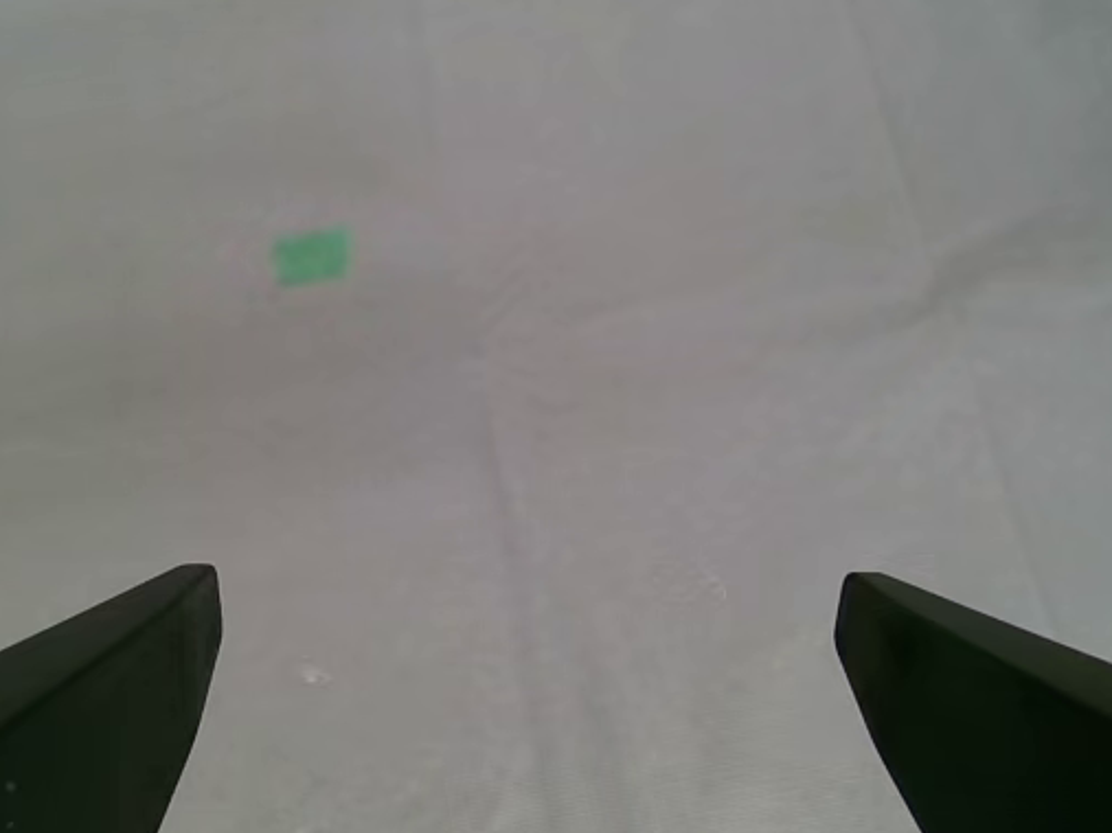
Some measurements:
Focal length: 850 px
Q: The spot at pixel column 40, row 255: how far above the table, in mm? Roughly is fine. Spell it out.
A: Zero millimetres
